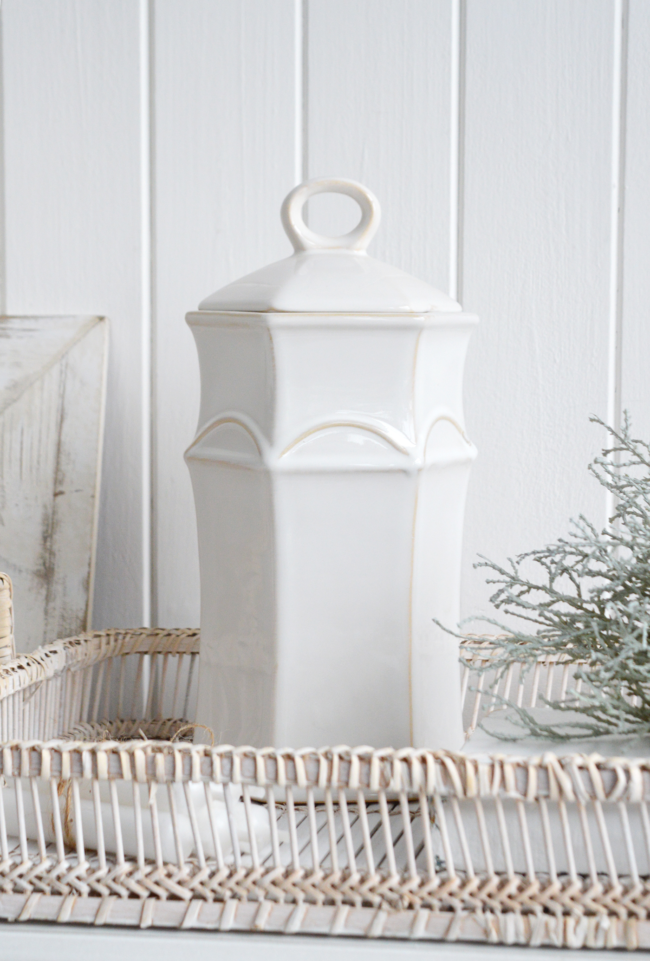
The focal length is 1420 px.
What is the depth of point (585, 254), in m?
0.86
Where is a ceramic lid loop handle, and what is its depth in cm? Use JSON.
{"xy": [320, 239], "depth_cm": 71.0}
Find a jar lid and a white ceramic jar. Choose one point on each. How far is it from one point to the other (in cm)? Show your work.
Jar lid: pixel (330, 268), depth ≈ 68.8 cm
White ceramic jar: pixel (328, 495), depth ≈ 67.7 cm
Difference across the image ≈ 11.0 cm
Depth difference = 68.8 - 67.7 = 1.1 cm
Total distance = √(difference across the image² + depth difference²) = √(11.0² + 1.1²) = 11.1 cm
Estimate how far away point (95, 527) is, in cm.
86.8
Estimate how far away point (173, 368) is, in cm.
88.9
